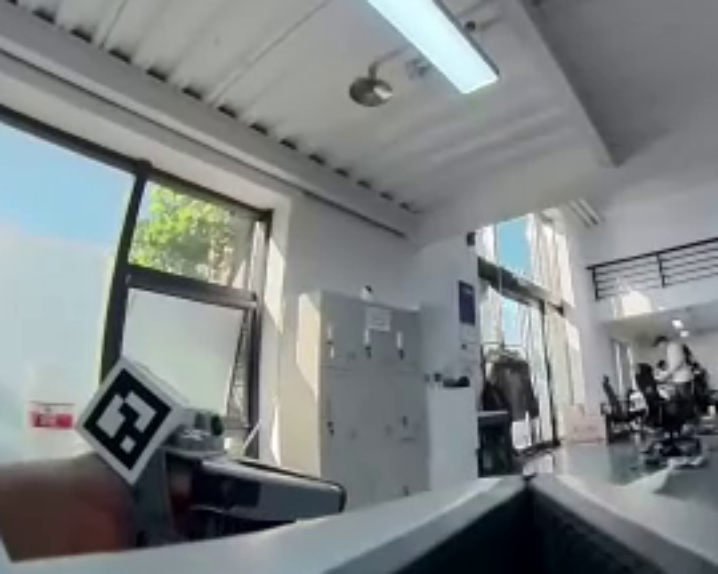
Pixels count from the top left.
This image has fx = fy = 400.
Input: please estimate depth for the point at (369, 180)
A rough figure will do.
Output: 315 centimetres
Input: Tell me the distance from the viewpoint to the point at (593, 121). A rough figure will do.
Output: 200 centimetres
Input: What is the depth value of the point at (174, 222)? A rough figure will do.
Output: 269 centimetres
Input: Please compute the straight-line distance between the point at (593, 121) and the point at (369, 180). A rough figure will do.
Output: 173 centimetres
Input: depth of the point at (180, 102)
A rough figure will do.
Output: 232 centimetres
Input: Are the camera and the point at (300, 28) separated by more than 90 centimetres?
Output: yes
